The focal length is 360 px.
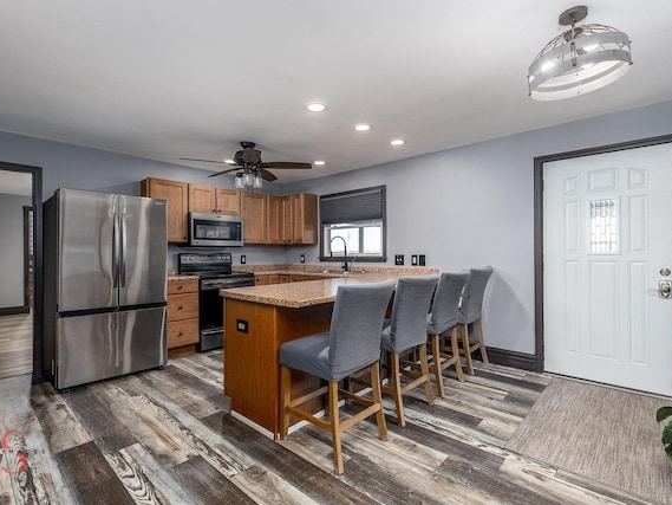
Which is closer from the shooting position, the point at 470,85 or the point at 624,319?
the point at 470,85

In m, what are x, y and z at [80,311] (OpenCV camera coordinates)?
(-2.25, 0.52, 3.06)

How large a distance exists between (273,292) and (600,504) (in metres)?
1.99

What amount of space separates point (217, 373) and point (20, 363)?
2.26m

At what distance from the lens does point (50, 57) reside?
2045 mm

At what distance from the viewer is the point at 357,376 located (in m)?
2.88

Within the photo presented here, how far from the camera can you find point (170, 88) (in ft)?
8.13

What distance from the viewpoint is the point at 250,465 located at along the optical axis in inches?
76.9

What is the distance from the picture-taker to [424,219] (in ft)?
14.2

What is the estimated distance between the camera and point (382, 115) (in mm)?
3076

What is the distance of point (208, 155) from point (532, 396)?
4.07 m

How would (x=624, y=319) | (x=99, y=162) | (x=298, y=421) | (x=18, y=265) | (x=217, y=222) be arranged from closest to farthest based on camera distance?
1. (x=298, y=421)
2. (x=624, y=319)
3. (x=99, y=162)
4. (x=217, y=222)
5. (x=18, y=265)

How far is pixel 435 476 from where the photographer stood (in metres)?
1.89

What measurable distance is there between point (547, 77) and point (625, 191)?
2139 millimetres

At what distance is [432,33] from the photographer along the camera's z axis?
193 centimetres

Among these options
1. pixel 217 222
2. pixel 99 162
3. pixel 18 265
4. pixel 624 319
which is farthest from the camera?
pixel 18 265

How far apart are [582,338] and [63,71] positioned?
4582 millimetres

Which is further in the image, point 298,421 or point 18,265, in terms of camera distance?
point 18,265

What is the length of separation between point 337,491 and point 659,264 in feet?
10.1

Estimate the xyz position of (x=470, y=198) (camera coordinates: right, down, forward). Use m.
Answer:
(1.45, -0.59, 3.96)

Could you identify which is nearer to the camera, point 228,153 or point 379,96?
point 379,96

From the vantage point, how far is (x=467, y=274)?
297 centimetres

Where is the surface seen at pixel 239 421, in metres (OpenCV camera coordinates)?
(-0.67, 1.16, 2.44)
